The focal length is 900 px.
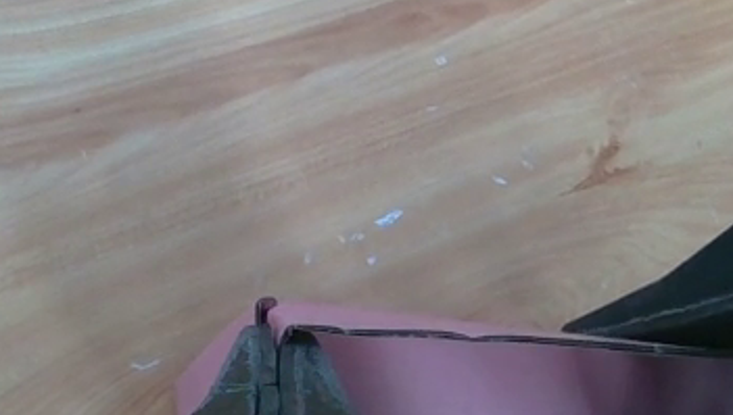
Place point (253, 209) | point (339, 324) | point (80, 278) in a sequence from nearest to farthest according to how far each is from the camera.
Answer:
point (339, 324), point (80, 278), point (253, 209)

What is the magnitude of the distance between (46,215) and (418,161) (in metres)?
0.105

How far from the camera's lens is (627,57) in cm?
30.0

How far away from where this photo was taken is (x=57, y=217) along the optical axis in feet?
0.735

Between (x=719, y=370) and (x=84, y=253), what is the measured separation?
0.485 ft

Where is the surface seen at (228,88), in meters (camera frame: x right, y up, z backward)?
(-0.039, 0.033, -0.250)

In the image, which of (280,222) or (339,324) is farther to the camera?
(280,222)

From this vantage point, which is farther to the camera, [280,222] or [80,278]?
[280,222]

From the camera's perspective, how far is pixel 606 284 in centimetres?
27.3

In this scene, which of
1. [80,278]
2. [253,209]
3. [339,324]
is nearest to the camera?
[339,324]

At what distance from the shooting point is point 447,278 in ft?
0.840

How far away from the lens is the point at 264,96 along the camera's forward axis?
253 mm

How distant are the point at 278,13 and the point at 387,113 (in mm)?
43

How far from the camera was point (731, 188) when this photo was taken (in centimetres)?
29.9

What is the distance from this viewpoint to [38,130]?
22.9cm

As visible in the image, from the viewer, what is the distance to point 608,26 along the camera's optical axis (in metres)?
0.301

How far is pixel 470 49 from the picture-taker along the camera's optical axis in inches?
11.06

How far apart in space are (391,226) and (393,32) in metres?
0.060

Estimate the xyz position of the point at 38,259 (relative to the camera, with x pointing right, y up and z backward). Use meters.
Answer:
(-0.083, -0.013, -0.220)

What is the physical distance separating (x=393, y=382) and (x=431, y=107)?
13.2 cm

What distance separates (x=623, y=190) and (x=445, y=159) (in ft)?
0.193

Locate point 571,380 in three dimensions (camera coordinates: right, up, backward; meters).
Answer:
(0.037, -0.032, -0.167)

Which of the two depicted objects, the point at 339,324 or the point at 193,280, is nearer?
the point at 339,324
